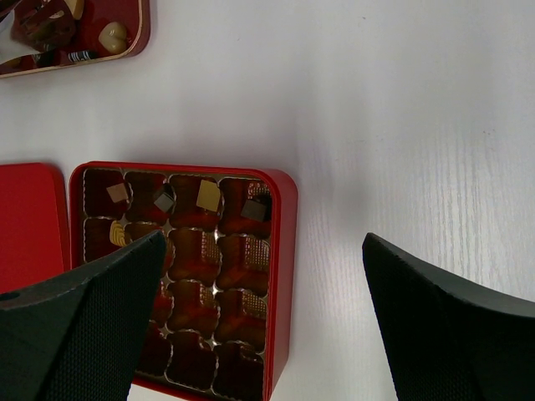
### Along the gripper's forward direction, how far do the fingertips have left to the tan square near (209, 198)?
Close to 9.5 cm.

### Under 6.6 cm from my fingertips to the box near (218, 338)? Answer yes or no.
No.

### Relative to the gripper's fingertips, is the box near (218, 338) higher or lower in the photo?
The box near (218, 338) is lower in the photo.

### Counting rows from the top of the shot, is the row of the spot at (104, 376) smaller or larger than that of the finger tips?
The row number is larger for the spot at (104, 376).

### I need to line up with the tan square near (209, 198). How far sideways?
4.7 cm left or so.

